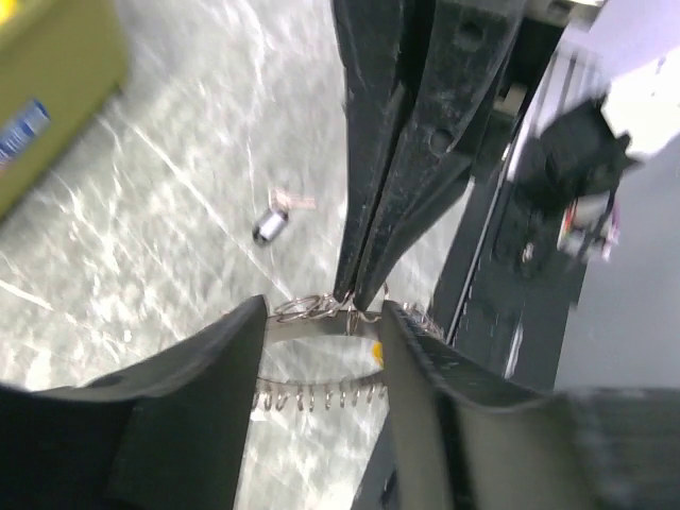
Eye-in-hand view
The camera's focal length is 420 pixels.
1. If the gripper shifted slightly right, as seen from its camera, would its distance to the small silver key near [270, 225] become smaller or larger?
larger
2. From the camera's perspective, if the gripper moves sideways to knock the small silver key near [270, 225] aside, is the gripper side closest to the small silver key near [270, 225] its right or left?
left
